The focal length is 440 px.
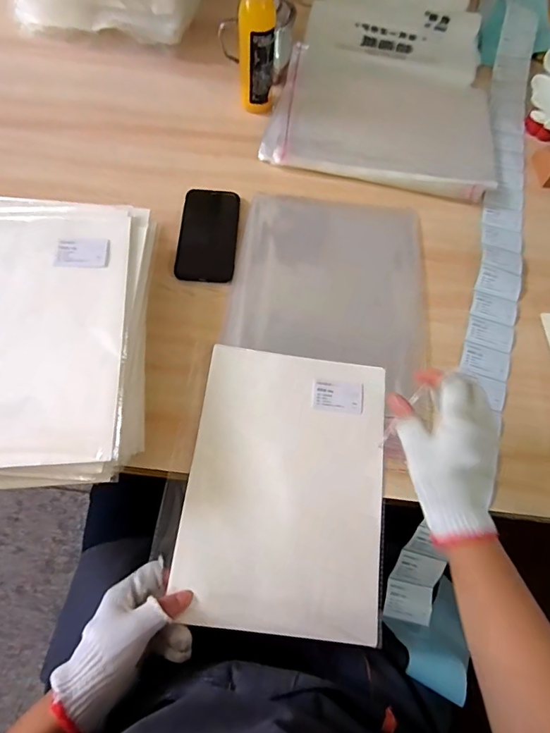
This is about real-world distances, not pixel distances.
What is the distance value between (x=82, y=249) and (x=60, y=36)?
0.597 m

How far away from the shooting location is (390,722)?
404 mm

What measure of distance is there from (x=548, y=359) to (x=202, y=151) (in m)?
0.599

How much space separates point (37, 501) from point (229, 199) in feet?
3.619

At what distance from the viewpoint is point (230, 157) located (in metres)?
0.698

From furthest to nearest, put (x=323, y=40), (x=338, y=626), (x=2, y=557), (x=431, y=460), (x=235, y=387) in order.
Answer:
1. (x=2, y=557)
2. (x=323, y=40)
3. (x=235, y=387)
4. (x=338, y=626)
5. (x=431, y=460)

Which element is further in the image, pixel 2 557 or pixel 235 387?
pixel 2 557

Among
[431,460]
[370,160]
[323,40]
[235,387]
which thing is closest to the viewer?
[431,460]

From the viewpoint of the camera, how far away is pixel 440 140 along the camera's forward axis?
2.370 feet

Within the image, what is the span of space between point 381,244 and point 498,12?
0.597 meters

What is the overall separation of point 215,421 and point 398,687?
0.336m

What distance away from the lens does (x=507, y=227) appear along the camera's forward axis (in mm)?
677

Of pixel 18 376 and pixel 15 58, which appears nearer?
pixel 18 376

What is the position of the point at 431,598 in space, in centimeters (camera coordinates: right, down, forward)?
(19.3, 28.7, 54.1)

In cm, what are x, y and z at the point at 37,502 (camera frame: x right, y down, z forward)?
(-69.8, 39.8, 128.7)

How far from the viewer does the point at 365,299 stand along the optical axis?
0.608m

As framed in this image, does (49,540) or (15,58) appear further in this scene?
(49,540)

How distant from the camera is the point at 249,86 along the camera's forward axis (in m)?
0.697

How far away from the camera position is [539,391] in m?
0.572

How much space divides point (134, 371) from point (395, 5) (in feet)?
2.790

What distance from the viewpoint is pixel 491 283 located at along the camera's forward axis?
0.615 m

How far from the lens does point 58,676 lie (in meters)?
0.361

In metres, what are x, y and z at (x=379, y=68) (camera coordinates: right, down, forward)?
(0.187, -0.533, 0.783)
